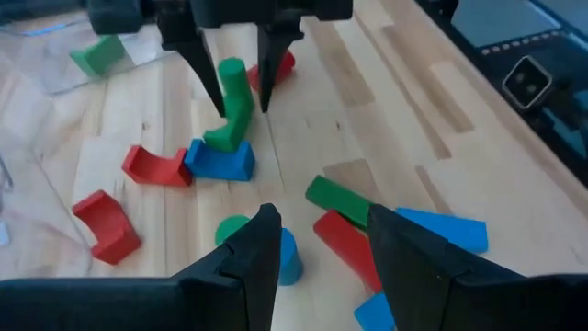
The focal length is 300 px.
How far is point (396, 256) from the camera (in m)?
0.082
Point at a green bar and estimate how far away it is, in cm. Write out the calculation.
Position in the image: (329, 196)
Edges: (335, 210), (347, 189)
Size in pixels = sqrt((347 - 335)^2 + (210 - 189)^2) = 24 px
Real size: about 2.3 cm
Depth = focal length * real size / size in pixels = 300 * 2.3 / 24 = 28.8 cm
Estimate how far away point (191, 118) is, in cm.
36.2
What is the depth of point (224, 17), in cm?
16.0
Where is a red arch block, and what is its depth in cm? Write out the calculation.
Position in the image: (152, 169)
Edges: (123, 163), (186, 167)
Size in pixels = sqrt((186 - 123)^2 + (167 - 163)^2) = 63 px
Real size: about 6.3 cm
Depth = focal length * real size / size in pixels = 300 * 6.3 / 63 = 30.0 cm
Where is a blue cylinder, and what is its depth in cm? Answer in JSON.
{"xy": [290, 263], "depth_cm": 20.7}
